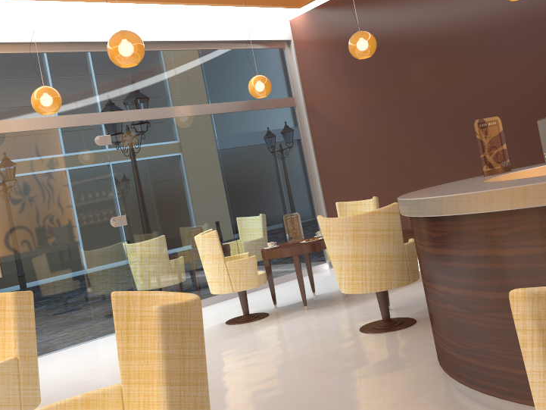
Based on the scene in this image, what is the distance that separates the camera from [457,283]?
11.3 ft

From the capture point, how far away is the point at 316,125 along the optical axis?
10010 millimetres

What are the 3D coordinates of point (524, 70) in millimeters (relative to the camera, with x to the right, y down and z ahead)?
(2645, -1420, 7081)

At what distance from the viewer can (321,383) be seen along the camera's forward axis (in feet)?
14.5

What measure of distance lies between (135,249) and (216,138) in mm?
1955

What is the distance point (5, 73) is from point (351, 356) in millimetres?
5061

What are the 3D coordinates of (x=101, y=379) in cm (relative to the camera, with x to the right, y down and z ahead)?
(-146, 148, 573)

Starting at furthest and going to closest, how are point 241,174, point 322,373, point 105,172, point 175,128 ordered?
point 241,174
point 175,128
point 105,172
point 322,373

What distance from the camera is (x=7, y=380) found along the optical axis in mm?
3556

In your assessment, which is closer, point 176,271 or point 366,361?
point 366,361

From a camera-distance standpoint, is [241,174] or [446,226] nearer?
[446,226]

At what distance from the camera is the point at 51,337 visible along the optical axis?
7.46 metres

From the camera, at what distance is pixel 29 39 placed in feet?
24.8

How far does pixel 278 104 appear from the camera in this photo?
32.4 ft

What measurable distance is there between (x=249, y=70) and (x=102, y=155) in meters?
2.68

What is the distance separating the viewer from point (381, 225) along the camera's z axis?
17.4 ft

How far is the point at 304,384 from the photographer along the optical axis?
14.6 feet

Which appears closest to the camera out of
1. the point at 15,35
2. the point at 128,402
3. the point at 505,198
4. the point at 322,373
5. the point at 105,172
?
the point at 128,402

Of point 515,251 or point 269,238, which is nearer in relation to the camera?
point 515,251

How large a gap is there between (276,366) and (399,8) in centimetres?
527

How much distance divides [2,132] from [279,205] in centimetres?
397

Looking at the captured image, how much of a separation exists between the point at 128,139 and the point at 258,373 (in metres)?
4.27

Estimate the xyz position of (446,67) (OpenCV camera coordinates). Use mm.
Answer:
(2073, -1641, 8029)
